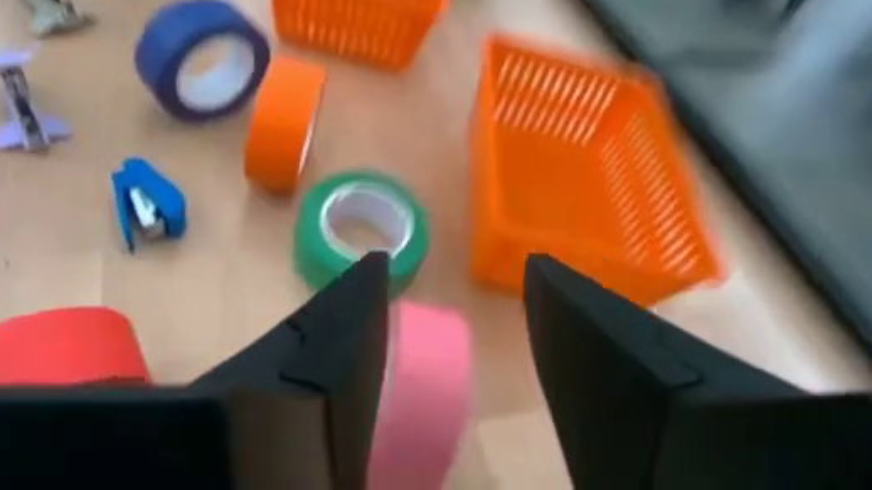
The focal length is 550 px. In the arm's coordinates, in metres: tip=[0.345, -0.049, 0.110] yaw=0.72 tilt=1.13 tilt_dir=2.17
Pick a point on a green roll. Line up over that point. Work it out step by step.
Green roll: at (361, 226)
Going straight down, the gripper lands at: (385, 421)
Error right in the image ≈ -0.006 m
Error up in the image ≈ 0.113 m
Image right, in the arm's axes = (cos(yaw), sin(yaw)) = (cos(0.72), sin(0.72)) = (0.752, 0.659)
Image up, in the arm's axes = (-sin(yaw), cos(yaw)) = (-0.659, 0.752)
Move = error right × image right + error up × image up = -0.006 × (0.752, 0.659) + 0.113 × (-0.659, 0.752) = (-0.079, 0.081) m
Target = tip + move = (0.345, -0.049) + (-0.079, 0.081) = (0.266, 0.032) m
Length of the move = √((-0.079)² + 0.081²) = 0.113 m
Lined up before the move (within 0.02 m)? 0.113 ≥ 0.02, so no
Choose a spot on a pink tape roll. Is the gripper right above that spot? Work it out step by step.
Pink tape roll: at (431, 372)
Going straight down, the gripper lands at: (385, 421)
Error right in the image ≈ 0.013 m
Error up in the image ≈ 0.014 m
Image right, in the arm's axes = (cos(yaw), sin(yaw)) = (cos(0.72), sin(0.72)) = (0.752, 0.659)
Image up, in the arm's axes = (-sin(yaw), cos(yaw)) = (-0.659, 0.752)
Move = error right × image right + error up × image up = 0.013 × (0.752, 0.659) + 0.014 × (-0.659, 0.752) = (0.001, 0.019) m
Target = tip + move = (0.345, -0.049) + (0.001, 0.019) = (0.346, -0.030) m
Length of the move = √(0.001² + 0.019²) = 0.019 m
Lined up (within 0.02 m)? 0.019 < 0.02, so yes
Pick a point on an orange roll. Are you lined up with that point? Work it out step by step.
Orange roll: at (285, 123)
Going straight down, the gripper lands at: (385, 421)
Error right in the image ≈ -0.049 m
Error up in the image ≈ 0.123 m
Image right, in the arm's axes = (cos(yaw), sin(yaw)) = (cos(0.72), sin(0.72)) = (0.752, 0.659)
Image up, in the arm's axes = (-sin(yaw), cos(yaw)) = (-0.659, 0.752)
Move = error right × image right + error up × image up = -0.049 × (0.752, 0.659) + 0.123 × (-0.659, 0.752) = (-0.118, 0.060) m
Target = tip + move = (0.345, -0.049) + (-0.118, 0.060) = (0.227, 0.011) m
Length of the move = √((-0.118)² + 0.060²) = 0.132 m
Lined up (within 0.02 m)? 0.132 ≥ 0.02, so no
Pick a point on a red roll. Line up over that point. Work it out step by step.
Red roll: at (27, 347)
Going straight down, the gripper lands at: (385, 421)
Error right in the image ≈ -0.099 m
Error up in the image ≈ 0.006 m
Image right, in the arm's axes = (cos(yaw), sin(yaw)) = (cos(0.72), sin(0.72)) = (0.752, 0.659)
Image up, in the arm's axes = (-sin(yaw), cos(yaw)) = (-0.659, 0.752)
Move = error right × image right + error up × image up = -0.099 × (0.752, 0.659) + 0.006 × (-0.659, 0.752) = (-0.078, -0.061) m
Target = tip + move = (0.345, -0.049) + (-0.078, -0.061) = (0.267, -0.110) m
Length of the move = √((-0.078)² + (-0.061)²) = 0.099 m
Lined up before the move (within 0.02 m)? 0.099 ≥ 0.02, so no
